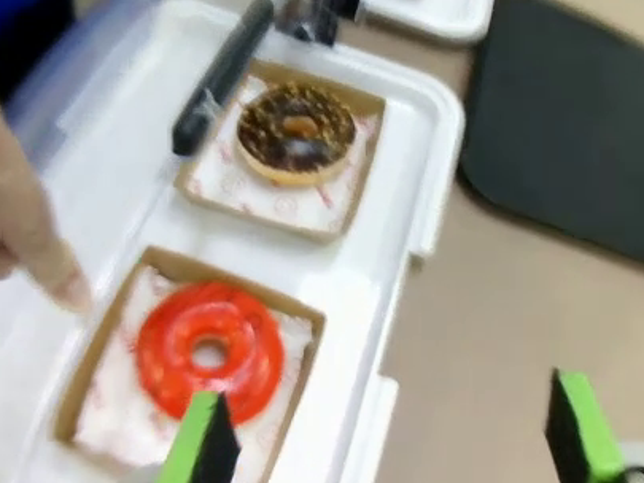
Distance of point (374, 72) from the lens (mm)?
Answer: ~494mm
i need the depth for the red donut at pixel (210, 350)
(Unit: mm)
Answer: ~359mm
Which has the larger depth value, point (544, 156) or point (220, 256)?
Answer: point (544, 156)
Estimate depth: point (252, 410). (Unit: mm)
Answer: ~330mm
